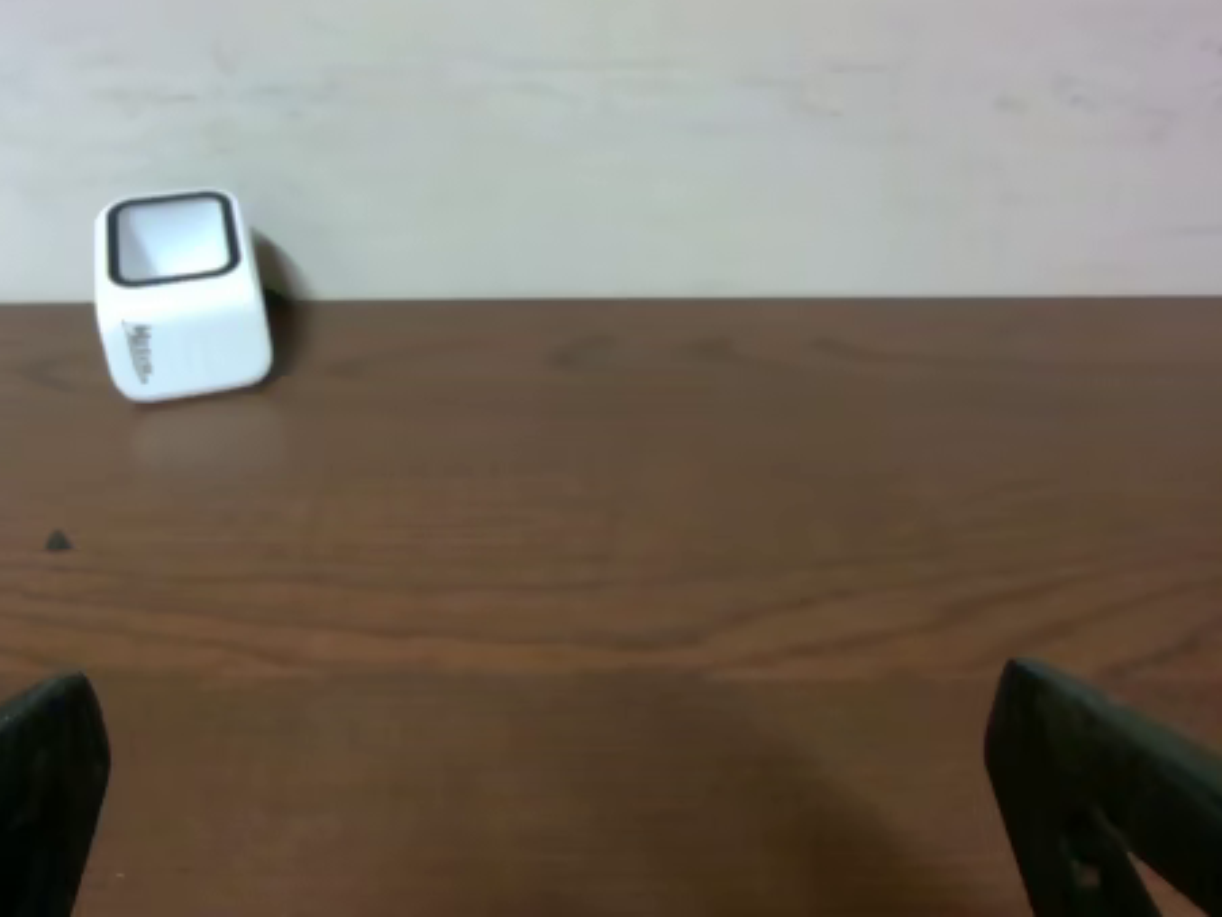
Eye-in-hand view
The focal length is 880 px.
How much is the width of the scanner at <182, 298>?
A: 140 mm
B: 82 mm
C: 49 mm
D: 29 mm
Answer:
B
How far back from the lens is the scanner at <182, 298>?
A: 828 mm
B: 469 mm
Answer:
B
